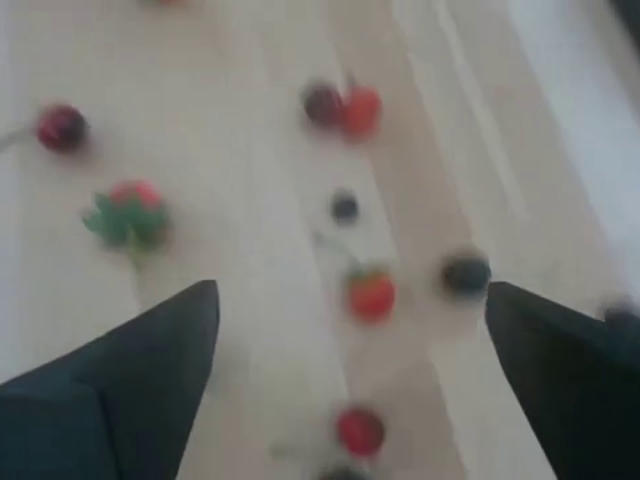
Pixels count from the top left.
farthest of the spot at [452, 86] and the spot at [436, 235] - The spot at [452, 86]
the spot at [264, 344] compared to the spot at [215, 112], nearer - The spot at [264, 344]
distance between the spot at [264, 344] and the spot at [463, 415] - 10.9 cm
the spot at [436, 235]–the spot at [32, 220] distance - 21.6 cm
